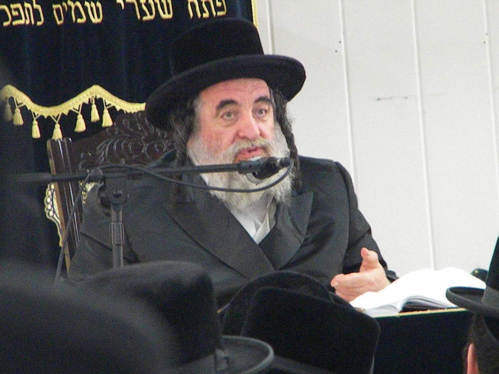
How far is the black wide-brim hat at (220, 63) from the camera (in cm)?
919.2
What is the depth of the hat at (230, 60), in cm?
919.2
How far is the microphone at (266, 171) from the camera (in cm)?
890.0
